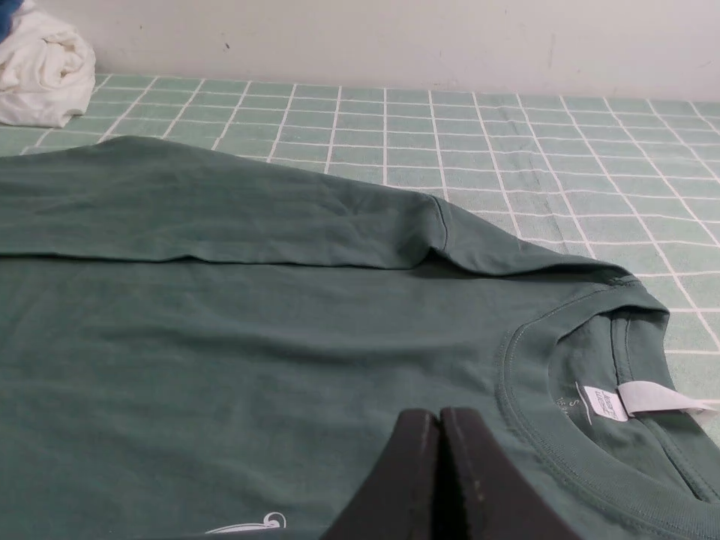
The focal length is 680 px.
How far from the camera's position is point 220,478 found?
0.294m

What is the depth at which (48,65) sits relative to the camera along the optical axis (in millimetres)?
675

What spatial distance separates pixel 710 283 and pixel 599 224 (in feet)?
0.304

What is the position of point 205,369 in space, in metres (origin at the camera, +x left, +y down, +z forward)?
(0.078, 0.050, 0.352)

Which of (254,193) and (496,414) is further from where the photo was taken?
(254,193)

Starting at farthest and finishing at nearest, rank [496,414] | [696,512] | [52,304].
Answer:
[52,304], [496,414], [696,512]

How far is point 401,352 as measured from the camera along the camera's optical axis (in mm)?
360

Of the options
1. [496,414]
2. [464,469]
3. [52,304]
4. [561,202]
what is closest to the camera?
[464,469]

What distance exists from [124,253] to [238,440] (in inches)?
7.14

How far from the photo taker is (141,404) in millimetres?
331

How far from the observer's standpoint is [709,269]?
0.444 metres

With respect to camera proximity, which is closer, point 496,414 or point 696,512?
point 696,512

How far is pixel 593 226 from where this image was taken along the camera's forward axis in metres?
0.491

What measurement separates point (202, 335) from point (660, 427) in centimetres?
23.8

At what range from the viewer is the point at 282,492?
0.287m

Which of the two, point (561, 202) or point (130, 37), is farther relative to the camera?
point (130, 37)

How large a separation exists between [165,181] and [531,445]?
334 mm

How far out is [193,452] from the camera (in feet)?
1.004

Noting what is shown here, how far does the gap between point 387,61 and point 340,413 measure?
50.7cm

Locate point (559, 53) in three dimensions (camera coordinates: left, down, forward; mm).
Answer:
(-215, -233, 724)

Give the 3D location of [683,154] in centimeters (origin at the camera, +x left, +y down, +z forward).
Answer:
(-30.1, -10.8, 61.6)

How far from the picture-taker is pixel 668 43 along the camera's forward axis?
712mm

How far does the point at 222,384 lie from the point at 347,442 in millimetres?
74
